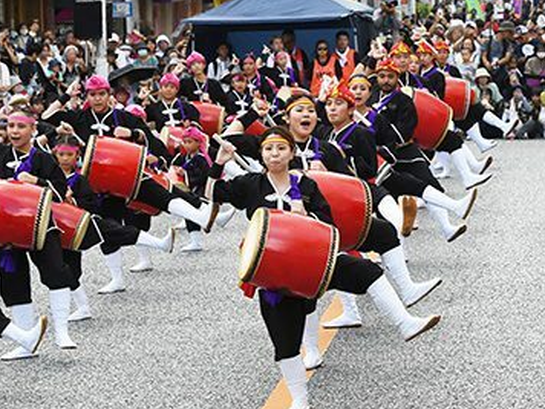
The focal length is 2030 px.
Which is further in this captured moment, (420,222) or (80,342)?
(420,222)

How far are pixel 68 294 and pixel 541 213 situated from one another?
8.56 meters

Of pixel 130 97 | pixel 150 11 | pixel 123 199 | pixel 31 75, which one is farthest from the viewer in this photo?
pixel 150 11

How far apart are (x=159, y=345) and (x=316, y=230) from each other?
135 inches

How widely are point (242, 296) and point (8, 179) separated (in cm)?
299

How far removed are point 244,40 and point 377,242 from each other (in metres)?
22.2

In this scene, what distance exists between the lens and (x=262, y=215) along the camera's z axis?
10318 mm

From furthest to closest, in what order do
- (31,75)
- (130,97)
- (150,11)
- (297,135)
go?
1. (150,11)
2. (31,75)
3. (130,97)
4. (297,135)

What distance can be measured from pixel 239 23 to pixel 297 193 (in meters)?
22.6

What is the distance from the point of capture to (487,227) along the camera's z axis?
20.1m

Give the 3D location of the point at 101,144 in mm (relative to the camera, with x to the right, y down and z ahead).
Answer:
(-1256, -440, 15031)

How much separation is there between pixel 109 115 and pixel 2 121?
3.31 ft

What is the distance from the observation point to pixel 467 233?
19.5 m

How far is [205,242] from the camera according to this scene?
19.6 meters

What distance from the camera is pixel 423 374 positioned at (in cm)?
1195

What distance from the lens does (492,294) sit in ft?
50.4

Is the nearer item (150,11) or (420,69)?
(420,69)

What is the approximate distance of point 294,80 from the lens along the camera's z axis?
2540cm

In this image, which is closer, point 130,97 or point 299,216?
point 299,216

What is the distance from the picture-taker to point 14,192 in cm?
1273

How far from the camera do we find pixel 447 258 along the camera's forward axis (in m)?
17.7

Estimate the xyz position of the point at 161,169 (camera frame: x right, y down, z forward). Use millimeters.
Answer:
(-910, -289, 16734)

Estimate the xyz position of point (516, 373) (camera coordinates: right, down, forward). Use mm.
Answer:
(1437, 992, 11955)
